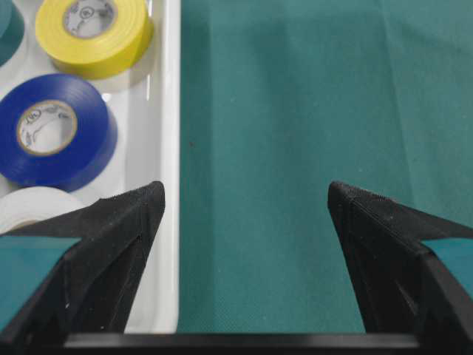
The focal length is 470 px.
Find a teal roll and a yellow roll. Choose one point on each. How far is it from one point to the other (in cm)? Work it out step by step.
Teal roll: at (12, 25), depth ≈ 31.4 cm
Yellow roll: at (100, 51), depth ≈ 29.5 cm
Difference across the image ≈ 6.9 cm
Depth difference = 31.4 − 29.5 = 1.9 cm
Total distance = √(difference across the image² + depth difference²) = √(6.9² + 1.9²) = 7.2 cm
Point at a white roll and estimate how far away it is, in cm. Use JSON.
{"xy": [26, 206], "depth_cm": 26.1}
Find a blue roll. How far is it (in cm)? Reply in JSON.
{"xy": [68, 168], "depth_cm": 26.9}
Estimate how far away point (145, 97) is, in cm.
30.3
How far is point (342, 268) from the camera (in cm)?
25.8
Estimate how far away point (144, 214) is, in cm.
14.7
